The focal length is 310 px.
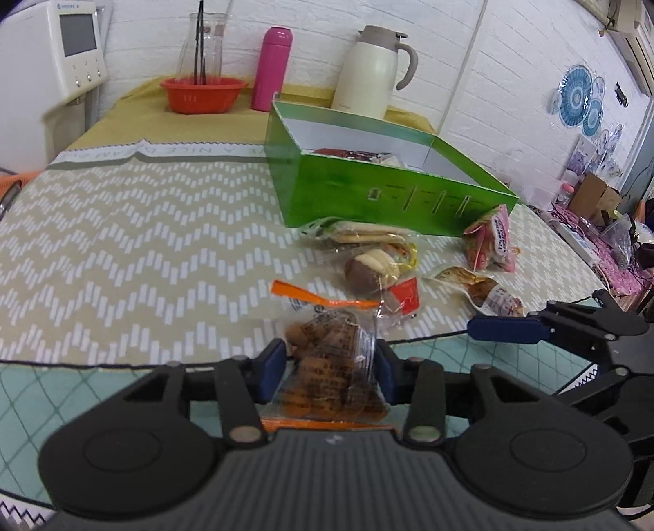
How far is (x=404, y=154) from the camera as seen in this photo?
475 mm

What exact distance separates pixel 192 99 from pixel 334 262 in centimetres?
46.2

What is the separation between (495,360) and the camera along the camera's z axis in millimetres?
205

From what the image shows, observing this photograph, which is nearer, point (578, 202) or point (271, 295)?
point (271, 295)

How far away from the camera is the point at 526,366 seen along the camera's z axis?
0.208 m

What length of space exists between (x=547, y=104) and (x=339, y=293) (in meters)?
1.259

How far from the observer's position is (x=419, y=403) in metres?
0.072

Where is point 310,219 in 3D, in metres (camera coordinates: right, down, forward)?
(-0.024, -0.045, 0.264)

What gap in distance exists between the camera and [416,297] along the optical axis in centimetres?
20.7

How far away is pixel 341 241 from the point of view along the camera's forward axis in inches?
8.80

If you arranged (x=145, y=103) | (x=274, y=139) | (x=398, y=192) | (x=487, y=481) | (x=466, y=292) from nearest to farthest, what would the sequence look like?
(x=487, y=481) < (x=466, y=292) < (x=398, y=192) < (x=274, y=139) < (x=145, y=103)

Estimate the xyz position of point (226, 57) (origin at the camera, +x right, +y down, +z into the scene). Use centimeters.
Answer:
(-25.8, -49.8, 54.7)

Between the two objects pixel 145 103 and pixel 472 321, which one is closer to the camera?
pixel 472 321

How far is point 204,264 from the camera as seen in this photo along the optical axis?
0.671ft

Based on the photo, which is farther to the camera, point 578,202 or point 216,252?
point 578,202

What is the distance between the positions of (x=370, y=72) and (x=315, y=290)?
1.938 ft

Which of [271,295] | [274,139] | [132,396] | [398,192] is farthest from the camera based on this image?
[274,139]

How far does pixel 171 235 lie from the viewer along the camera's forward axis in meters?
0.215

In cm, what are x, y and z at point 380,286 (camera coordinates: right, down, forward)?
(2.9, 1.0, 20.2)

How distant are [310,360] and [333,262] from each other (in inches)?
4.51

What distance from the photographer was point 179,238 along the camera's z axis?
8.53 inches

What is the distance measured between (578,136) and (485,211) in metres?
1.346

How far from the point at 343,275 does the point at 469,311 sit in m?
0.113
